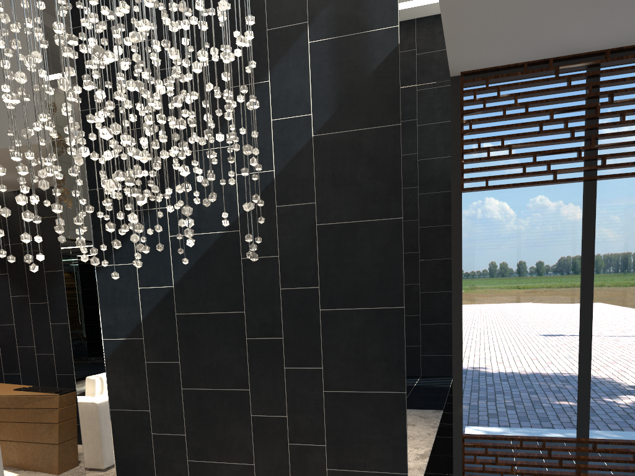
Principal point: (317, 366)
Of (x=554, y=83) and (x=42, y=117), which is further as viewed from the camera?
(x=554, y=83)

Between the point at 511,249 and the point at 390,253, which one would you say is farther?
the point at 390,253

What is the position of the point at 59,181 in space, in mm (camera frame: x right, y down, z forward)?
(-1952, -1395, 4041)

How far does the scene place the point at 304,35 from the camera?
3359mm

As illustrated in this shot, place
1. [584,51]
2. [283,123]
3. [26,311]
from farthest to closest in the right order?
[26,311]
[283,123]
[584,51]

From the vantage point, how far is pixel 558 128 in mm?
2933

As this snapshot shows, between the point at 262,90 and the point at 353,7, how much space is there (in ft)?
2.41

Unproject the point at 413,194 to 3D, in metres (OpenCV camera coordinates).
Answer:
(0.60, -1.06, 3.31)

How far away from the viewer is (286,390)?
3758 millimetres

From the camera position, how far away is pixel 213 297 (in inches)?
150

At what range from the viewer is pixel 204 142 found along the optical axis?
91.4 inches

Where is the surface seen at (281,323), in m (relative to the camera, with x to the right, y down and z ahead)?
(-0.25, -0.30, 3.69)

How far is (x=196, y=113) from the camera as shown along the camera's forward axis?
3.64m

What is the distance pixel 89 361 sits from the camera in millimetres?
4208

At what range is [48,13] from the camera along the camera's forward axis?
3858 mm

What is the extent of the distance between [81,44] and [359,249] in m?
1.83

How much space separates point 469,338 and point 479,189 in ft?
2.90

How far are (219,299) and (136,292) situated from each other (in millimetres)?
680

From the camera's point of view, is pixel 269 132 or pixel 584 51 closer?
pixel 584 51

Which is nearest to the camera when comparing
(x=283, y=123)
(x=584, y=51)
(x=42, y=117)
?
(x=42, y=117)

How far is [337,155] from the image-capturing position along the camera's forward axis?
3.41 m

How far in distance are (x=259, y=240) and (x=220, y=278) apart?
961 millimetres

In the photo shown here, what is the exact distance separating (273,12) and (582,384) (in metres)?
3.00
